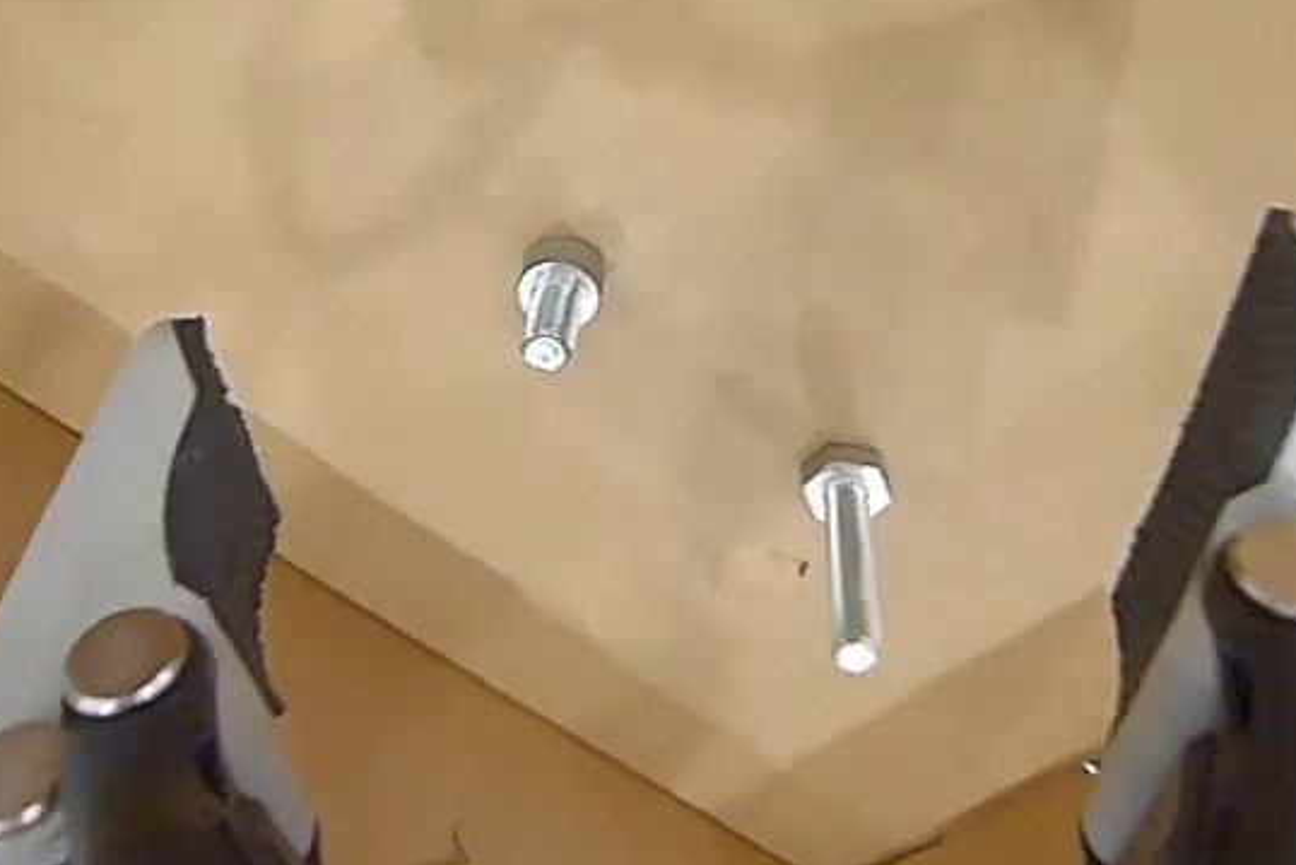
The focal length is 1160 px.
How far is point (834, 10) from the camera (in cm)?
15.6
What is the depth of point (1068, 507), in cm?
20.6
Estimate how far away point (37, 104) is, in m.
0.163
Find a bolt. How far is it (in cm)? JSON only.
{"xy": [846, 485], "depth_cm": 19.3}
